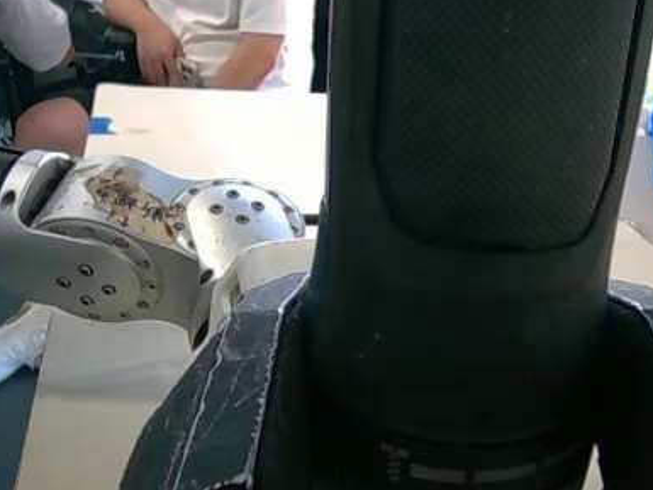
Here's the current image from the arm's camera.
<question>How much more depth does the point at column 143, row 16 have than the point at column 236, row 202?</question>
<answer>103.3 centimetres</answer>
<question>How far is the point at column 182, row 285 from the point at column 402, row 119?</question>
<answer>21.0 centimetres</answer>
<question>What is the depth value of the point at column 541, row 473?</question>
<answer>7.6 centimetres</answer>
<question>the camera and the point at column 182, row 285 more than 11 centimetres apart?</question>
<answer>yes</answer>
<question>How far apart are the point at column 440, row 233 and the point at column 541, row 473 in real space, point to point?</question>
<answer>3.3 centimetres</answer>
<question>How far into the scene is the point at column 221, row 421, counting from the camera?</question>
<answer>6.5 centimetres</answer>
